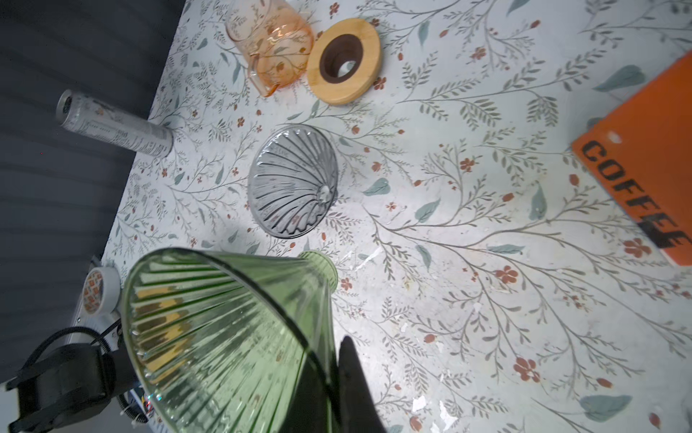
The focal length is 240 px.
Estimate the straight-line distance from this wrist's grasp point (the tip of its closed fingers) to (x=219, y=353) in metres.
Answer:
0.06

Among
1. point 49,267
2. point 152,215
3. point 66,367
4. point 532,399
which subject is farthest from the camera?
point 49,267

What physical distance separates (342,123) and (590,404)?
0.34 m

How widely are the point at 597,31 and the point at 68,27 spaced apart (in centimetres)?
75.5

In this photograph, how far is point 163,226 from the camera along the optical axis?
0.47 metres

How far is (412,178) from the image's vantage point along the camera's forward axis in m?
0.27

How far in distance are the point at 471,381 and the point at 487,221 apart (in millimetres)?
143

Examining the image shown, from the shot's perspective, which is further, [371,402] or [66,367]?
[66,367]

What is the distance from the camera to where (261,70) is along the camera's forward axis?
1.263 ft

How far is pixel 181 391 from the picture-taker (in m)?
0.11

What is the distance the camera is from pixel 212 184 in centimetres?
41.9

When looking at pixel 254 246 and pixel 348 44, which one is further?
pixel 254 246

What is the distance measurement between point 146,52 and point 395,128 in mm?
589

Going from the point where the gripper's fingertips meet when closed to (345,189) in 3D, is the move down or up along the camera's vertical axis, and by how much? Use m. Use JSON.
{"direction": "up", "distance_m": 0.076}

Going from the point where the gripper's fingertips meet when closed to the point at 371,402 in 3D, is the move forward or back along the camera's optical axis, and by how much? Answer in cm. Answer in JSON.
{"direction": "back", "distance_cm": 3.0}

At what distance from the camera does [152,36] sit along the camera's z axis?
53.1 cm

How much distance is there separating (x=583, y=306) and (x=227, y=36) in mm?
603

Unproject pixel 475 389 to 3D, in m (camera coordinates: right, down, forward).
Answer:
(0.133, 0.156, 0.226)

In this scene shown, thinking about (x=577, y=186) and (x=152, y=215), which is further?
(x=152, y=215)

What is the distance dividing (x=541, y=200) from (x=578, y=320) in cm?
9.8

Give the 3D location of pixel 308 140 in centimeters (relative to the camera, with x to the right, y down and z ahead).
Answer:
(-2.6, -6.8, 25.1)

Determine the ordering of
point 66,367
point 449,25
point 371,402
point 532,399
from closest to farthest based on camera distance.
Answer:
point 371,402 < point 532,399 < point 449,25 < point 66,367

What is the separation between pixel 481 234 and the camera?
0.24 meters

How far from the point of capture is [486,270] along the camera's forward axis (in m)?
0.23

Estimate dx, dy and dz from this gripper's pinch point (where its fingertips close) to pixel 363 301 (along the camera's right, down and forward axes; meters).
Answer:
(0.035, 0.048, 0.187)

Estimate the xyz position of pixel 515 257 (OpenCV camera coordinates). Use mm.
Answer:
(169, 40, 225)

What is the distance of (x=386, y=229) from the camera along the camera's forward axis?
280mm
